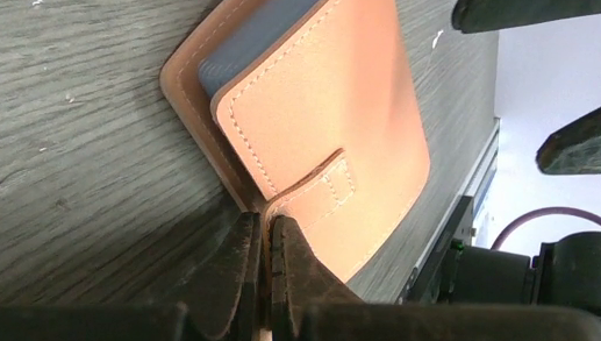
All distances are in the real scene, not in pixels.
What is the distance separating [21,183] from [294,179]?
0.071 m

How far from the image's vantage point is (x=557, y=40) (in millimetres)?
588

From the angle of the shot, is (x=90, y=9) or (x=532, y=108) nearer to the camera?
(x=90, y=9)

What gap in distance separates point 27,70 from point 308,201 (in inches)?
3.24

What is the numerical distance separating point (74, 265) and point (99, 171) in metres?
0.020

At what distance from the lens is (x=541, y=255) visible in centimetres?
39.7

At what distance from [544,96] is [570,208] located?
0.149 metres

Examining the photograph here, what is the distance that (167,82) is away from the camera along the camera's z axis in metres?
0.118

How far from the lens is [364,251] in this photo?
0.586 feet

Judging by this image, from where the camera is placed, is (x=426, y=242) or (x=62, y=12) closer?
(x=62, y=12)

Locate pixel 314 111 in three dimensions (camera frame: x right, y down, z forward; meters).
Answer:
(0.003, -0.016, 0.133)

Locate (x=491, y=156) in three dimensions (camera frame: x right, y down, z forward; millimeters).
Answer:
(235, -17, 635)

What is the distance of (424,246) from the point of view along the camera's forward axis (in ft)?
1.265

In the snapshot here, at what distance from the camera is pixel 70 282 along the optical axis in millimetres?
102

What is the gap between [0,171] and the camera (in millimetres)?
86

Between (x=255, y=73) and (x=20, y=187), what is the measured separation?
0.055 m

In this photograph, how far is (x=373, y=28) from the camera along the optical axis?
0.138 meters

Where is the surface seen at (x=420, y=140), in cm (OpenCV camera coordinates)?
(4.5, -1.1, 19.1)

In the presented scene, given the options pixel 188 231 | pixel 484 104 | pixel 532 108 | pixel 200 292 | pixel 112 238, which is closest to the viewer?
pixel 200 292

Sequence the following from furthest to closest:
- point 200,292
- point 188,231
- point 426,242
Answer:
point 426,242 > point 188,231 > point 200,292

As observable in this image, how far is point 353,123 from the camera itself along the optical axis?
0.147 meters

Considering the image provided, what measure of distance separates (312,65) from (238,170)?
0.112 feet

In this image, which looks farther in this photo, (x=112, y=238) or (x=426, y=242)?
(x=426, y=242)
